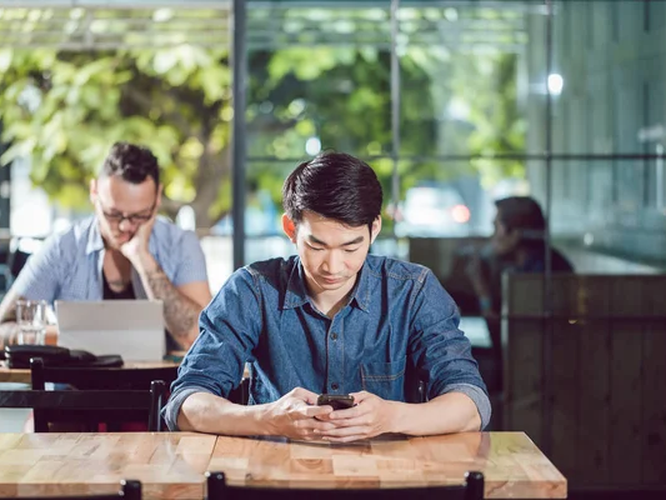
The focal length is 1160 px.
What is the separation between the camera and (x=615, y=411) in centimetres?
529

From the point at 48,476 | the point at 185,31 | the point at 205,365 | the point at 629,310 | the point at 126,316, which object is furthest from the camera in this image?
the point at 185,31

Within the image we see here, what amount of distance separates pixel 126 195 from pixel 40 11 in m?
5.53

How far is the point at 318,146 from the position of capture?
538cm

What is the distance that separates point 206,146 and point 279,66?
6637 millimetres

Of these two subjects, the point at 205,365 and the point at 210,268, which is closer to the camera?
the point at 205,365

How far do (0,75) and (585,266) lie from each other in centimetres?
689

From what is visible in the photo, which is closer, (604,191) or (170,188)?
(604,191)

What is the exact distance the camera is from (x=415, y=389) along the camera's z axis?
3.18 m

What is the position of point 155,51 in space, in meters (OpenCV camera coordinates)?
(-1.61, -1.80, 10.50)

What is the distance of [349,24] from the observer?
536 centimetres

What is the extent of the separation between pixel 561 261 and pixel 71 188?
7043 mm

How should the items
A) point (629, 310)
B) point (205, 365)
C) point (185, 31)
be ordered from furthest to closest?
point (185, 31) > point (629, 310) > point (205, 365)

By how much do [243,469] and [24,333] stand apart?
2.05 metres

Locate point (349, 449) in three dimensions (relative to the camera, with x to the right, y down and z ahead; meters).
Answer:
(0.03, 0.38, 2.23)

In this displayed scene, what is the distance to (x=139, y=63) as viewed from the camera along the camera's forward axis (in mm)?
10541

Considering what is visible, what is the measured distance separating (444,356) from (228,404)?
51cm

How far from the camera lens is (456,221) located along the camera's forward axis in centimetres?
530

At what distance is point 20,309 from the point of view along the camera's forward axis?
12.9ft

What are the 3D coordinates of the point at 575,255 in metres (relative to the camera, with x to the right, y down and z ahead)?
(1.09, 0.03, 5.24)

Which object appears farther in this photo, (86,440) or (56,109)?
(56,109)

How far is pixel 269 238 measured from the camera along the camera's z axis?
532 centimetres

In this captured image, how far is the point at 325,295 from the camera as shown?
2.67 m
